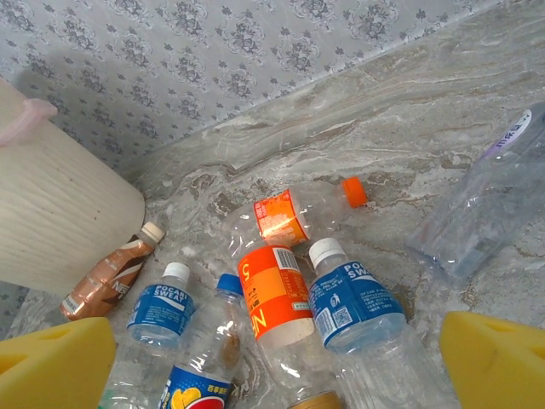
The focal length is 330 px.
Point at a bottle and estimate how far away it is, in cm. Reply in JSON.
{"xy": [99, 291], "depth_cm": 44.7}
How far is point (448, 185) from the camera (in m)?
0.314
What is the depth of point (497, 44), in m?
0.369
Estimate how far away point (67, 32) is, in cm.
51.4
